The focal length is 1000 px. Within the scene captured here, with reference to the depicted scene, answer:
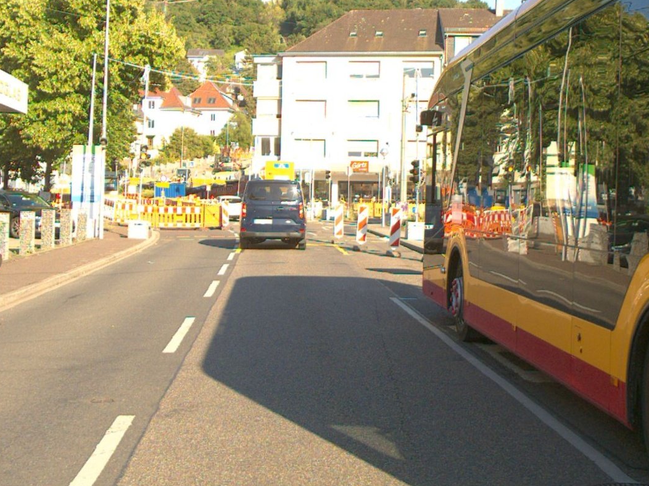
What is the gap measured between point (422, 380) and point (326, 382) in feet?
2.65

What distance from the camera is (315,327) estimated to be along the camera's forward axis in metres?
11.8

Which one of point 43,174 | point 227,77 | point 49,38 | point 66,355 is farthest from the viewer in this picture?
point 43,174

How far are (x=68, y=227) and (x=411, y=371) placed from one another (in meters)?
21.6

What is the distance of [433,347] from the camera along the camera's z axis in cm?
1048

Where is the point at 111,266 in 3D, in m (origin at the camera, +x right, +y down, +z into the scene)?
(-4.76, 0.50, 22.17)

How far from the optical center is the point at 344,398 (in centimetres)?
762

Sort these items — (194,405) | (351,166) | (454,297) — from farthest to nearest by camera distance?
(351,166)
(454,297)
(194,405)

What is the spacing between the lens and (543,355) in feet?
25.8

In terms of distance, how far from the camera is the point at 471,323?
10.8 m

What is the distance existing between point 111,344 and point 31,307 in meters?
4.29

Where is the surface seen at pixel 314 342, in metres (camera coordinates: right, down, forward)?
(-0.11, 1.00, 10.59)

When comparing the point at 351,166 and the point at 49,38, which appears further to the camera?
the point at 351,166

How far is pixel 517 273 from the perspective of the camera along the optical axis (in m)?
8.69

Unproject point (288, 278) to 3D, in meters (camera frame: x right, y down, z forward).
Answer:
(-0.70, 0.65, 19.04)

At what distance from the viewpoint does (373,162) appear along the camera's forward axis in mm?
78169

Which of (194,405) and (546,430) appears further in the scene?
(194,405)

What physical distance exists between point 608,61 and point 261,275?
43.5ft

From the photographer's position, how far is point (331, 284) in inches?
709

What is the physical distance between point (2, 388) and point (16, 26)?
3775 cm

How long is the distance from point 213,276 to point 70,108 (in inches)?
1021

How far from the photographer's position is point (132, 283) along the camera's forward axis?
18.2 meters

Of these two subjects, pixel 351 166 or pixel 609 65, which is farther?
pixel 351 166
